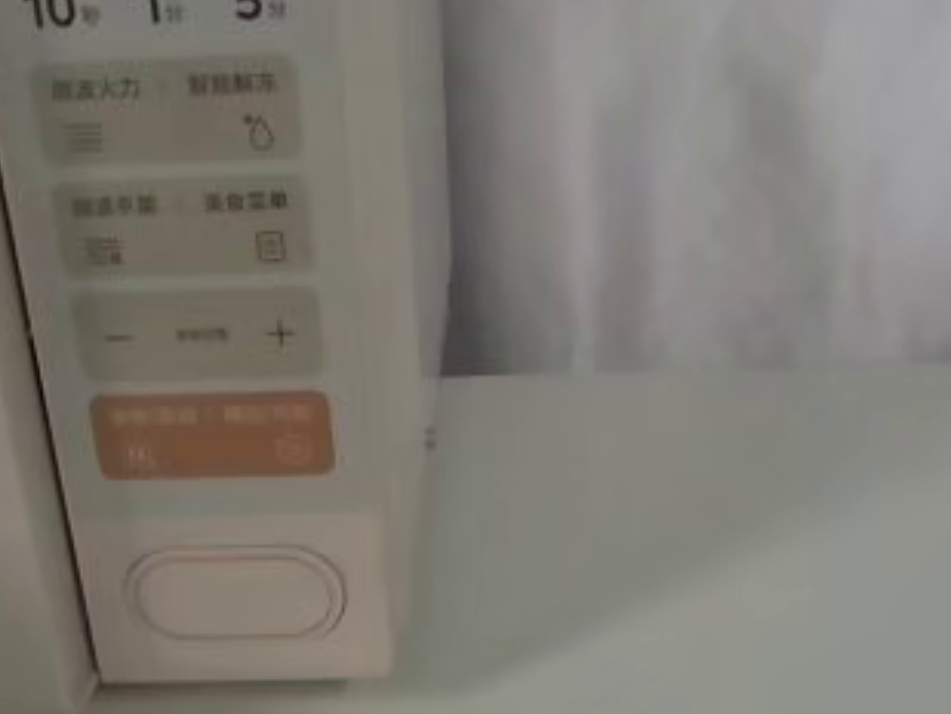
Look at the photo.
Input: Report the longest visible dimension of the button @ (241, 595). Use m.
Output: 0.054
